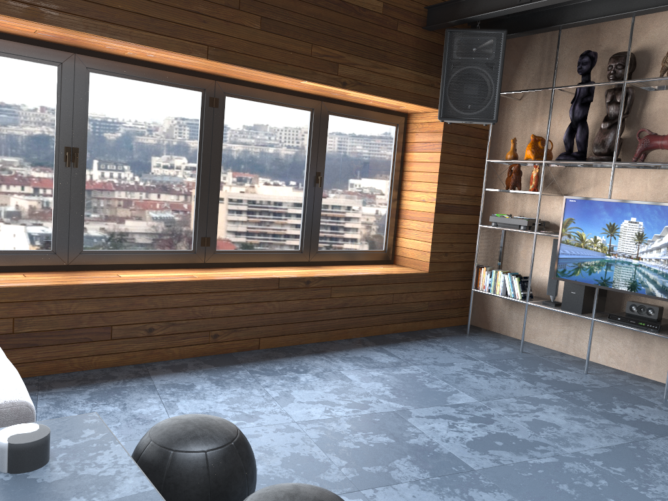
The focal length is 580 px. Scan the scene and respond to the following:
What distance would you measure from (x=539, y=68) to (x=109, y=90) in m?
3.53

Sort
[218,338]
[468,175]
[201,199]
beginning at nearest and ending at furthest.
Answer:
[218,338]
[201,199]
[468,175]

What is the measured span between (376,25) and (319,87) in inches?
26.4

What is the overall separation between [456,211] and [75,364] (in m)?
3.41

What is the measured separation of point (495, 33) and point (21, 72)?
3270 mm

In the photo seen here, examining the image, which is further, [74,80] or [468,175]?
[468,175]

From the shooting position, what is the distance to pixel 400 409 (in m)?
3.29

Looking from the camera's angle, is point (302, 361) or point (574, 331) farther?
point (574, 331)

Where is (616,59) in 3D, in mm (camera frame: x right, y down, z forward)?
(2083, -1400, 4270)

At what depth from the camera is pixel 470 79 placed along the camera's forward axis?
483 centimetres

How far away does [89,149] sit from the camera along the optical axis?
12.4ft

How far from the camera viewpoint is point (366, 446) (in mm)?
2778

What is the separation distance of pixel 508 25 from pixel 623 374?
9.58ft

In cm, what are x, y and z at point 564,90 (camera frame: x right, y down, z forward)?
(194, -133, 486)

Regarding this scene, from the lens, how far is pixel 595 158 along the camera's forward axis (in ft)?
14.1

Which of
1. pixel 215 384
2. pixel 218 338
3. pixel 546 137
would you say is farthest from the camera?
pixel 546 137

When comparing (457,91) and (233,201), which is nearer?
(233,201)

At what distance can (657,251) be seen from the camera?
150 inches

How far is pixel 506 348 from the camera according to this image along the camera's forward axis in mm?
4838

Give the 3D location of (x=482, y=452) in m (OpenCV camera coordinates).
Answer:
(0.72, 0.99, 2.82)

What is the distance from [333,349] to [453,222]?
5.79ft

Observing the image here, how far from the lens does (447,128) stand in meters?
5.09

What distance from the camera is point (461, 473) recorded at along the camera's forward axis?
259cm
